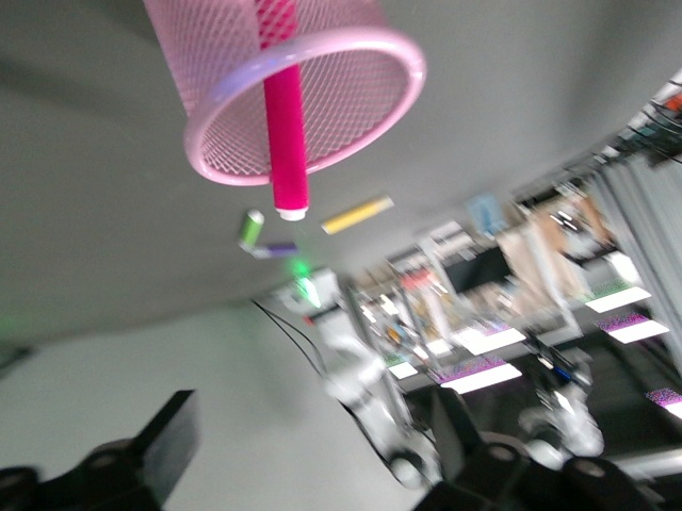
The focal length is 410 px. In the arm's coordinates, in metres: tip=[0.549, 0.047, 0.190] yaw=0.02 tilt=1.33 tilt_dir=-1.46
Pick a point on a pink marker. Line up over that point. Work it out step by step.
Pink marker: at (288, 162)
Where the gripper would land: (162, 16)
Gap right in the image ≈ 0.028 m
Gap up in the image ≈ 0.010 m, ignoring height (the point only appears below the landing spot because of the viewpoint)
Image right, in the arm's axes = (cos(yaw), sin(yaw)) = (cos(0.02), sin(0.02)) = (1.000, 0.020)
Image up, in the arm's axes = (-sin(yaw), cos(yaw)) = (-0.020, 1.000)
Move = gap right × image right + gap up × image up = 0.028 × (1.000, 0.020) + 0.010 × (-0.020, 1.000) = (0.028, 0.011) m
Goal = tip + move = (0.549, 0.047) + (0.028, 0.011) = (0.577, 0.058) m
Distance to move = √(0.028² + 0.011²) = 0.030 m
Already lined up (within 0.02 m)? 0.030 ≥ 0.02, so no
